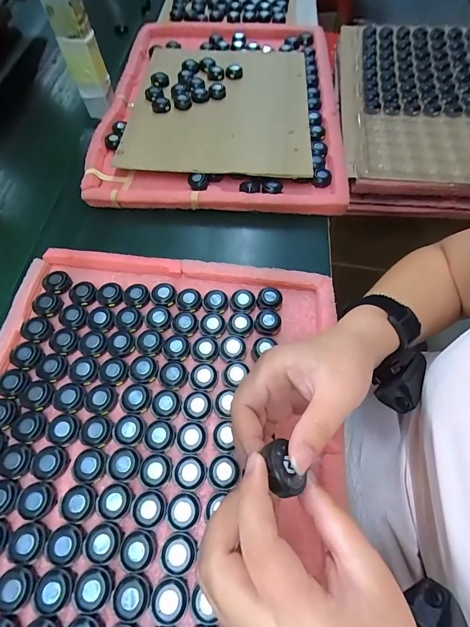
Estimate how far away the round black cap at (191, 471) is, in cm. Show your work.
Edge pixels: (189, 456), (189, 490)
True size ≈ 3.1 cm
Apparent size = 490 - 456 = 34 px
Focal length ≈ 310 px
Depth = focal length · true size / apparent size = 310 · 3.1 / 34 = 28.3 cm
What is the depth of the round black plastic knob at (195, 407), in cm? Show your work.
Edge pixels: (197, 391), (197, 420)
True size ≈ 3.0 cm
Apparent size = 420 - 391 = 29 px
Depth = focal length · true size / apparent size = 310 · 3.0 / 29 = 32.1 cm
